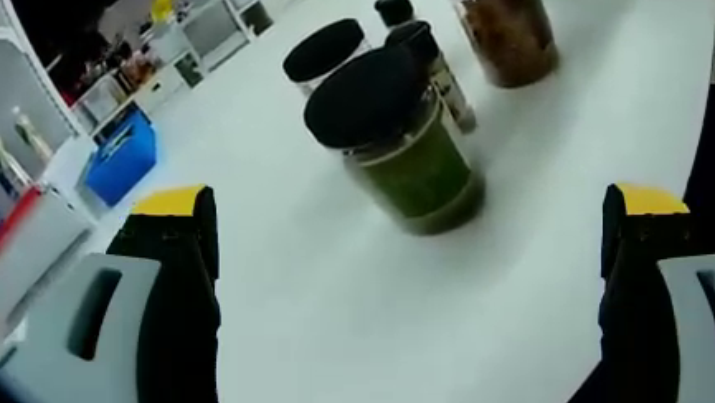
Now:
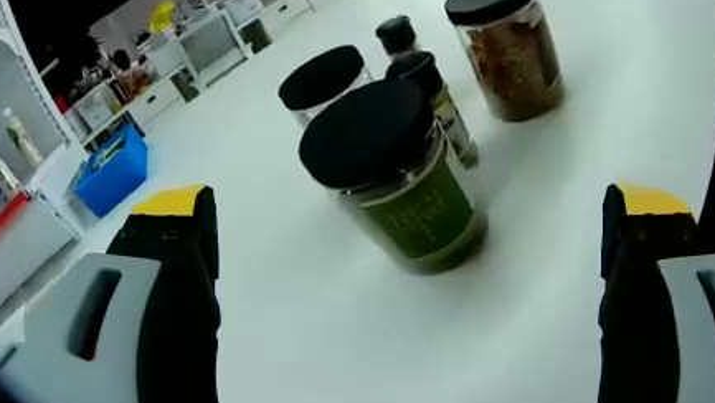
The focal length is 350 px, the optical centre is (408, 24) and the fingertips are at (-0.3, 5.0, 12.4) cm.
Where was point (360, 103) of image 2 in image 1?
[360, 70]
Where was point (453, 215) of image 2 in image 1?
[450, 176]
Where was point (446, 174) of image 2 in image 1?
[444, 136]
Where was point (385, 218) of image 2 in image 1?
[385, 178]
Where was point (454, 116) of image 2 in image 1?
[451, 82]
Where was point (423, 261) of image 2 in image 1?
[422, 221]
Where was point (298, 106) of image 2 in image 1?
[301, 78]
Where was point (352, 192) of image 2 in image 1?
[353, 152]
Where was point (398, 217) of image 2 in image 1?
[397, 177]
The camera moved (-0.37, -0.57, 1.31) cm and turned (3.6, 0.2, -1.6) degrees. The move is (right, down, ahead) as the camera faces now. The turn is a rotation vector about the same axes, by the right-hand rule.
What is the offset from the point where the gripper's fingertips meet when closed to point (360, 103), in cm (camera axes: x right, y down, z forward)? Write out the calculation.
Match in image 1: (360, 70)
Lens distortion: too large to triangulate
Depth ≈ 21.6 cm
Right of the camera = (x - centre x) * depth / focal length = (360 - 408) * 21.6 / 350 = -3.0 cm
Down from the camera = (y - centre y) * depth / focal length = (103 - 24) * 21.6 / 350 = 4.9 cm
From the fingertips = (right, down, depth) - fingertips = (-3.0, 4.9, 21.6) - (-0.3, 5.0, 12.4) = (-2.7, -0.1, 9.2) cm
Between the fingers? no
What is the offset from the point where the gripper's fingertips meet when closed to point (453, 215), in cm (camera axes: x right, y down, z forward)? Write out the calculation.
Match in image 1: (450, 176)
Lens distortion: too large to triangulate
Depth ≈ 19.1 cm
Right of the camera ≈ 2.7 cm
Down from the camera ≈ 11.7 cm
From the fingertips = (right, down, depth) - fingertips = (2.7, 11.7, 19.1) - (-0.3, 5.0, 12.4) = (3.0, 6.7, 6.7) cm
Between the fingers? no
